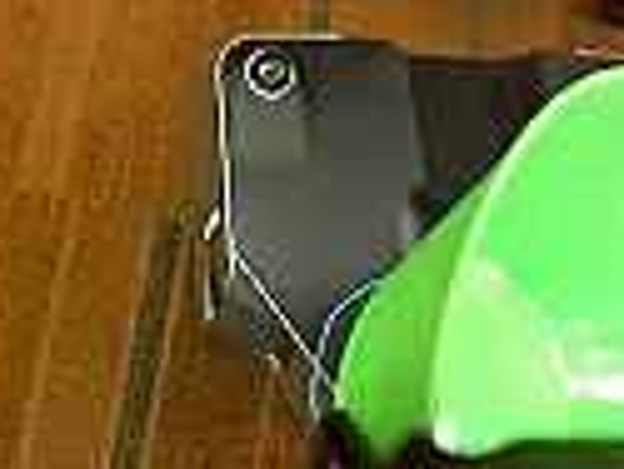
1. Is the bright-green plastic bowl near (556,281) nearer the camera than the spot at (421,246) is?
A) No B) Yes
A)
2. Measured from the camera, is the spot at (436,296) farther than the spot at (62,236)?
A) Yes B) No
B)
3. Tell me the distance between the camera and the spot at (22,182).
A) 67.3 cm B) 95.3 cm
A)
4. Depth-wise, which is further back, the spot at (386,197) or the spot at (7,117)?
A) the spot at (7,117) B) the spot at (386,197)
A)
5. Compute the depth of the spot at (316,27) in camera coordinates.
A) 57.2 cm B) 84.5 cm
B)
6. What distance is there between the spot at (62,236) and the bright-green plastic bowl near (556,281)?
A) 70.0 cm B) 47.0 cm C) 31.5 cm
A)
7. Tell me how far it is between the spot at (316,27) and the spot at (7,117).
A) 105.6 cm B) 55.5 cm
B)
